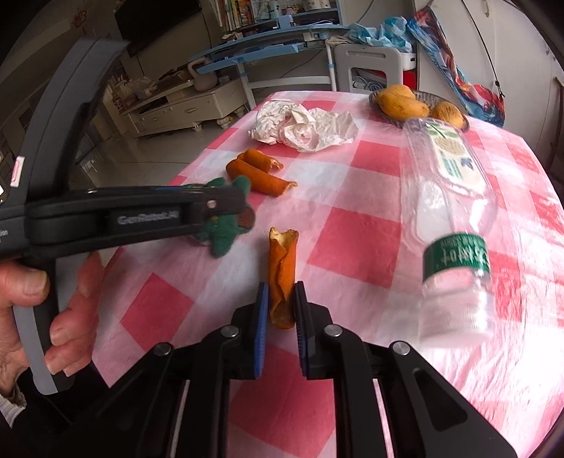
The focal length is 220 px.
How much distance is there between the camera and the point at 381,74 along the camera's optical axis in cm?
75.9

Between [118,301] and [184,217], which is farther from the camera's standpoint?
[118,301]

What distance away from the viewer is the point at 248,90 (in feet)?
4.097

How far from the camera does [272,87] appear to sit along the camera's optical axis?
1.329 meters

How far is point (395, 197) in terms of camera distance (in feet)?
0.528

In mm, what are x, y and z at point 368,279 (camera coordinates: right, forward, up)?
(53, 124, -31)

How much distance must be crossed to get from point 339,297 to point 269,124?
18.3cm

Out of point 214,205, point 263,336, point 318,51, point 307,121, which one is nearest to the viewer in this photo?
point 263,336

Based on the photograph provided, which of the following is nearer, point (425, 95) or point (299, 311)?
point (299, 311)

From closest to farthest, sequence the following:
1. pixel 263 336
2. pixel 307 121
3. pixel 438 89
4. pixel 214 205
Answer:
pixel 263 336 → pixel 214 205 → pixel 307 121 → pixel 438 89

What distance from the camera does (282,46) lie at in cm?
64.5

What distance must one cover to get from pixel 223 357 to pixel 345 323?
0.074 meters

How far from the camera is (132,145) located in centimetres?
195.2

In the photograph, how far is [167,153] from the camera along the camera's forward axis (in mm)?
1422

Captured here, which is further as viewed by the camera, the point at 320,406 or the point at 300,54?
the point at 300,54

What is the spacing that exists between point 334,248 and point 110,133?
456.4 cm

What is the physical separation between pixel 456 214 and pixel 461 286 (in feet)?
0.120

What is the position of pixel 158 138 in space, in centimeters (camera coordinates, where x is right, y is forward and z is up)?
(-120.7, 177.5, 90.0)

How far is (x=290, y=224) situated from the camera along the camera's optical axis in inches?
6.45

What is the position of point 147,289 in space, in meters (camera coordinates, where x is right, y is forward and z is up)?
(-0.109, 0.148, -0.048)

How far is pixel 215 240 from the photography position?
0.501 feet

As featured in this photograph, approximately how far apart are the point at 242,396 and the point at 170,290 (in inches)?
3.65

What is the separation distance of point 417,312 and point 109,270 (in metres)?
0.261
